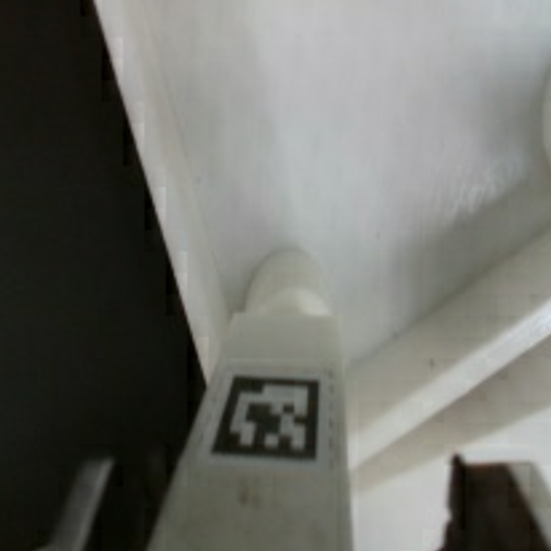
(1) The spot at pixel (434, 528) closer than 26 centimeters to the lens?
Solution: Yep.
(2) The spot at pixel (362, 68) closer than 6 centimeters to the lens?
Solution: Nope.
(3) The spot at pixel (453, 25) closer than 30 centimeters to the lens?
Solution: Yep.
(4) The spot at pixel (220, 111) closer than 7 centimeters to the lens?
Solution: Nope.
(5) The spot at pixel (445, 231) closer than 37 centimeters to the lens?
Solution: Yep.
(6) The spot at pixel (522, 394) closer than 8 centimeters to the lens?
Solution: Nope.
